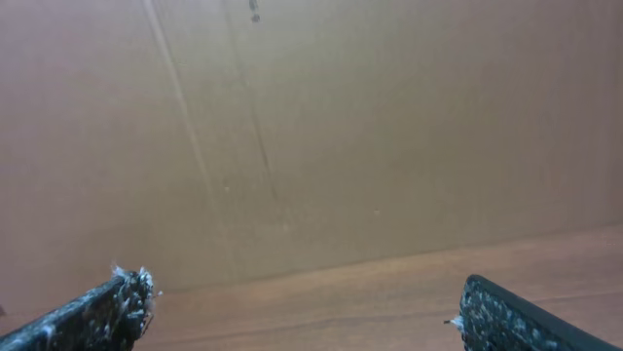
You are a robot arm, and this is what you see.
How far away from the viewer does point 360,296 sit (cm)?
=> 57 centimetres
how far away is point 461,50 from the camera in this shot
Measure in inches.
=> 21 inches
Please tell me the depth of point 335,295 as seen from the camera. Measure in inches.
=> 23 inches
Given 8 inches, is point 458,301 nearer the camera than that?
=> No
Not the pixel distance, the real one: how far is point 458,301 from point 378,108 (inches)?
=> 14 inches
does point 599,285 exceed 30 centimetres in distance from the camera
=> Yes
